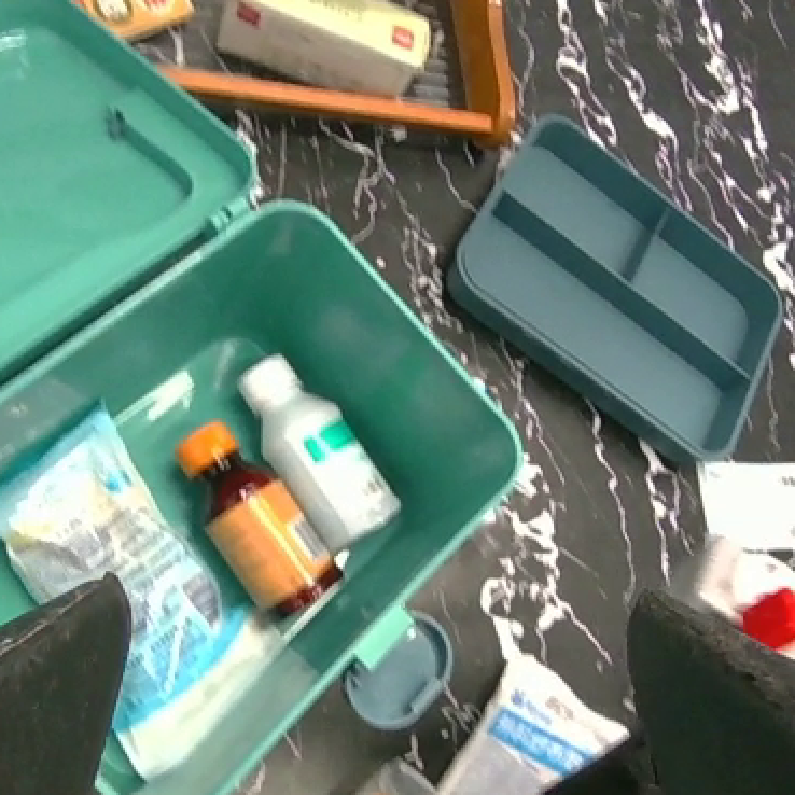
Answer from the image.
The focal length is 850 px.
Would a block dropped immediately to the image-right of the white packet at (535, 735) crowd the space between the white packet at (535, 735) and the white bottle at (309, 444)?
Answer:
no
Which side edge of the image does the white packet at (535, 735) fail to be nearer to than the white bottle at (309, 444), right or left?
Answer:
left
